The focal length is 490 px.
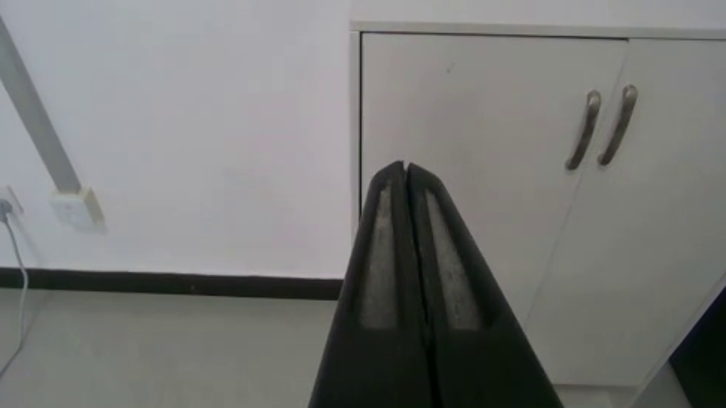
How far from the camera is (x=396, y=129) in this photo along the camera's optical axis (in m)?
0.501

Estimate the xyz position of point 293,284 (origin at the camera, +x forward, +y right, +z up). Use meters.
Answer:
(1.107, -0.158, -0.182)

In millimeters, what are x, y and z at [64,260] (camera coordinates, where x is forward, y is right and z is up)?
(1090, -667, -127)

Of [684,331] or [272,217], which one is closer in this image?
[684,331]

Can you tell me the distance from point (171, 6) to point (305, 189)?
38.0cm

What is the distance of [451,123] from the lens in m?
0.497

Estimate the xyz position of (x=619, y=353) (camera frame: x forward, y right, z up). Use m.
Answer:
(0.780, 0.412, -0.240)

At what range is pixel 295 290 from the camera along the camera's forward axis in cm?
112.2

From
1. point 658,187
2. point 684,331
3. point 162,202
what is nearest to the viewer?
point 658,187

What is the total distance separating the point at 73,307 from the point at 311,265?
1.846ft

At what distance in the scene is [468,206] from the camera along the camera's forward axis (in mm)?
572

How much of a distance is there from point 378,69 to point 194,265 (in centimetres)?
78.3

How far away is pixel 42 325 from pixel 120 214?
0.350m

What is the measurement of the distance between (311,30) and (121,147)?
418mm

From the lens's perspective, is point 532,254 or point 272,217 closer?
point 532,254

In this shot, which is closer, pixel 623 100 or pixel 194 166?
pixel 623 100

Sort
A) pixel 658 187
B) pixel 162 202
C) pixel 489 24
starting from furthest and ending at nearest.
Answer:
pixel 162 202 → pixel 658 187 → pixel 489 24

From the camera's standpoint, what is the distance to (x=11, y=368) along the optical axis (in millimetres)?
1023

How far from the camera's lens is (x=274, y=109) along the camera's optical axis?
816 millimetres

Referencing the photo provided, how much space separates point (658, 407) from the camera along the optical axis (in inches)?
38.10

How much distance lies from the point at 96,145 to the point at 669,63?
34.66 inches

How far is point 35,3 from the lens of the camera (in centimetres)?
71.5

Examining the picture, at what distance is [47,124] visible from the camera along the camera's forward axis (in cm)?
84.4
